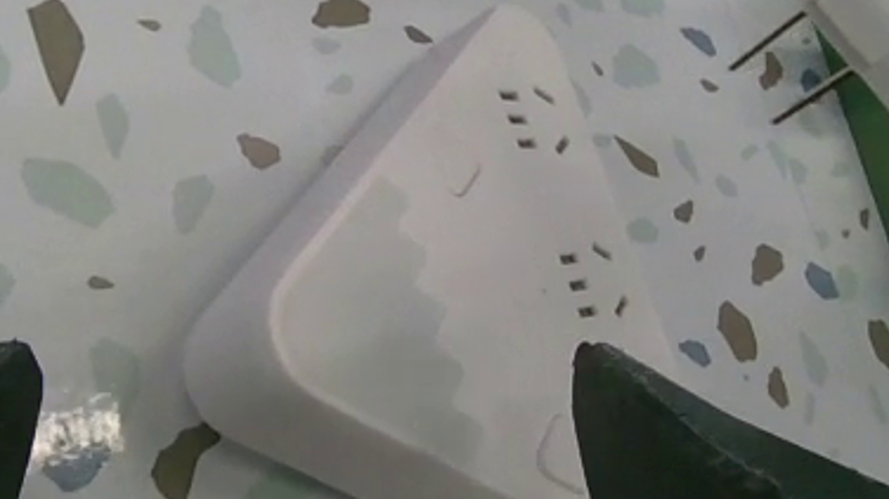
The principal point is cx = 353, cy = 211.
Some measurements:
> Tell me where the white power strip is, measured from the fingertips: x, y, z in m, camera axes x forward, y left, z up.
(0.035, -0.027, 0.005)
